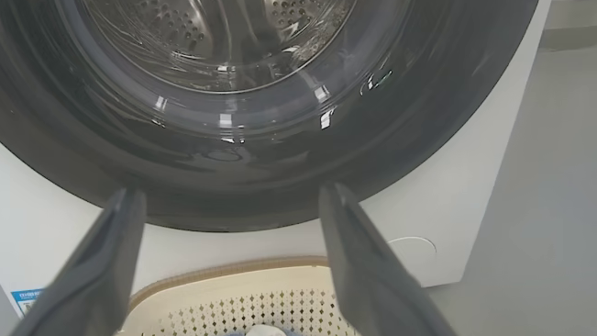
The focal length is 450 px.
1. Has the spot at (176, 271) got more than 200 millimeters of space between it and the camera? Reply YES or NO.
YES
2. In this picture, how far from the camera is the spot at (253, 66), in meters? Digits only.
0.435
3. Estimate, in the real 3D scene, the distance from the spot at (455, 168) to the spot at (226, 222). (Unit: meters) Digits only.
0.256
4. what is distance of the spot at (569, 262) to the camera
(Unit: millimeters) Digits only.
712
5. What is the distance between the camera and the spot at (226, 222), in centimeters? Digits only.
43.9
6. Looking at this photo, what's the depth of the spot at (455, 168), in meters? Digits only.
0.518
